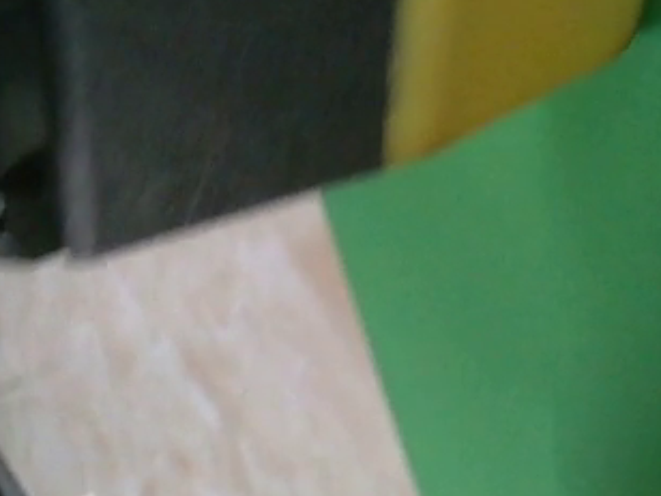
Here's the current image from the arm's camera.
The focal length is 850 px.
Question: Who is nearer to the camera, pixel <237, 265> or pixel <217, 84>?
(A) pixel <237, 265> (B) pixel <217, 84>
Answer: (B)

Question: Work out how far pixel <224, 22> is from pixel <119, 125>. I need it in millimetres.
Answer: 14 mm

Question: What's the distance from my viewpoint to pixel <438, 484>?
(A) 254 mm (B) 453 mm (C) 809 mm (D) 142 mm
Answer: (D)

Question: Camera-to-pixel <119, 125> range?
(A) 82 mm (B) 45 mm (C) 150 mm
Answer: (A)

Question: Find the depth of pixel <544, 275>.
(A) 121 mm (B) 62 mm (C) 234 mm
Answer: (A)

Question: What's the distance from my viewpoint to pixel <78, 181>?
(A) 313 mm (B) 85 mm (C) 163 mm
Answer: (B)

